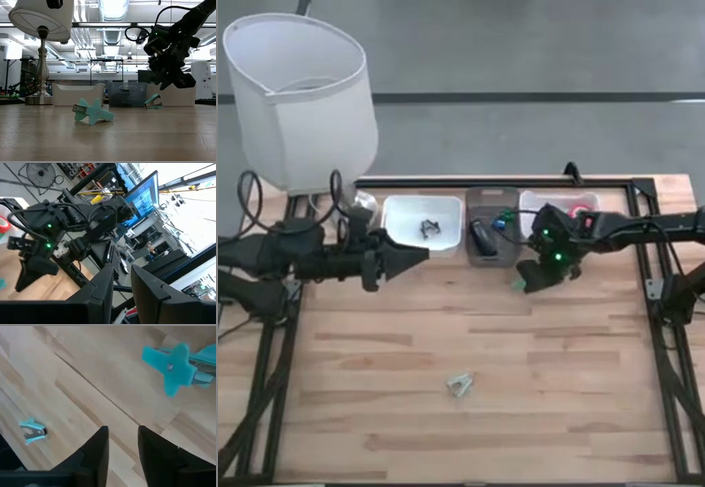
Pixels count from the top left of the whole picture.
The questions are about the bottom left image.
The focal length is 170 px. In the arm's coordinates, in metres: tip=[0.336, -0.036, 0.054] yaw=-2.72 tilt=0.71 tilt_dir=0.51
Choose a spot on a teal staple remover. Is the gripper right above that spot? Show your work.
Teal staple remover: pixel (185, 362)
Where the gripper would land: (168, 406)
Error right in the image ~ 0.021 m
Error up in the image ~ 0.047 m
Image right, in the arm's axes = (cos(yaw), sin(yaw)) = (cos(-2.72), sin(-2.72)) = (-0.912, -0.409)
Image up, in the arm's axes = (-sin(yaw), cos(yaw)) = (0.409, -0.912)
Move = error right * image right + error up * image up = 0.021 * (-0.912, -0.409) + 0.047 * (0.409, -0.912) = (0.000, -0.051) m
New position = tip + move = (0.336, -0.036) + (0.000, -0.051) = (0.336, -0.087) m
Length of the move = sqrt(0.000**2 + (-0.051)**2) = 0.051 m
Lined up (within 0.02 m)? 0.051 >= 0.02, so no
